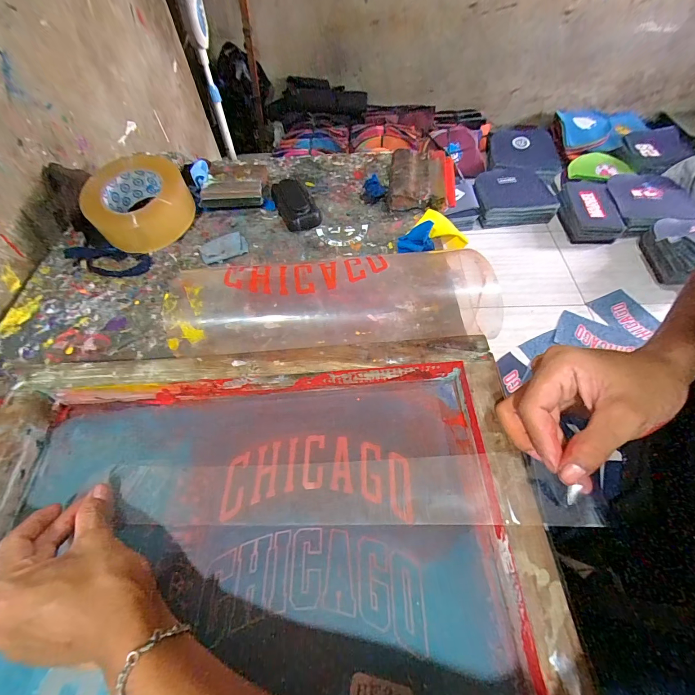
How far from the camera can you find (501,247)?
4.843 ft

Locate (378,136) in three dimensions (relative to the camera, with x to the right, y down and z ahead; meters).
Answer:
(0.146, -0.999, 1.635)

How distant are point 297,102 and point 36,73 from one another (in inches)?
71.81

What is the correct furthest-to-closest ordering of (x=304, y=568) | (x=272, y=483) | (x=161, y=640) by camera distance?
(x=272, y=483), (x=304, y=568), (x=161, y=640)

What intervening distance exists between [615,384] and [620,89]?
2.511 meters

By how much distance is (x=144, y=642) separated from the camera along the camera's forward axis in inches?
8.04

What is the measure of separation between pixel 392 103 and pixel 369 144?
0.288m

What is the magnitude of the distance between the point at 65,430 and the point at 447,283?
44.3 cm

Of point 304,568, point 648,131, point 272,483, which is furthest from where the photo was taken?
point 648,131

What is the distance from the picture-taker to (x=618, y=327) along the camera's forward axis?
1216mm

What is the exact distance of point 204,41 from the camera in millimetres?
1400

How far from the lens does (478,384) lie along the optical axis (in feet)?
0.984

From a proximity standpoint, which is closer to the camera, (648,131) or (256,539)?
(256,539)

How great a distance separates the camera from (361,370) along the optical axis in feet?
1.061

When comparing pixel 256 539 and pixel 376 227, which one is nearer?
pixel 256 539

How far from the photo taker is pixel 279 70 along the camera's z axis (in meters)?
1.759

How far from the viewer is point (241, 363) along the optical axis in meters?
0.333

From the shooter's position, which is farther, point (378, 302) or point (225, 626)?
point (378, 302)

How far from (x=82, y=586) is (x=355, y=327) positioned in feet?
0.999

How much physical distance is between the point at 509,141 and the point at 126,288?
2.024m

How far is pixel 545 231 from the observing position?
1515mm

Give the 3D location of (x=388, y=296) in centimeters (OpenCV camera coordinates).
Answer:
(4.9, -6.1, 41.9)

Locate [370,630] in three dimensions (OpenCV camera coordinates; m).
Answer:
(0.016, 0.200, 0.244)
